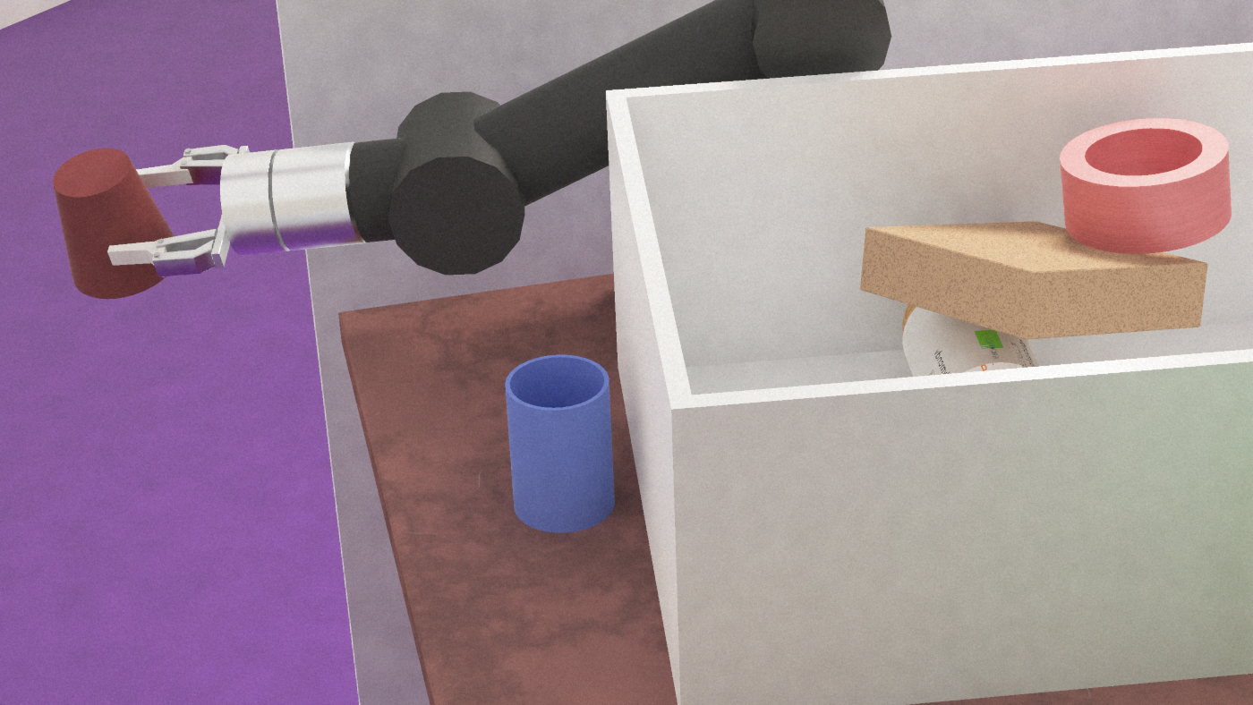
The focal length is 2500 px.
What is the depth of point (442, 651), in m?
1.53
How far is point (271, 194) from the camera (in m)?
1.76
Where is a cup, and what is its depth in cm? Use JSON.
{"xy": [106, 220], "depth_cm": 177.8}
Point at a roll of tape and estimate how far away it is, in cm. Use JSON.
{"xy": [1146, 201], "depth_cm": 159.8}
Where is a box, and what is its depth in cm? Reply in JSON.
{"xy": [1031, 279], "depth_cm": 152.6}
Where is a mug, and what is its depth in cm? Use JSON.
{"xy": [560, 443], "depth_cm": 159.3}
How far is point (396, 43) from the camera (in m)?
1.94
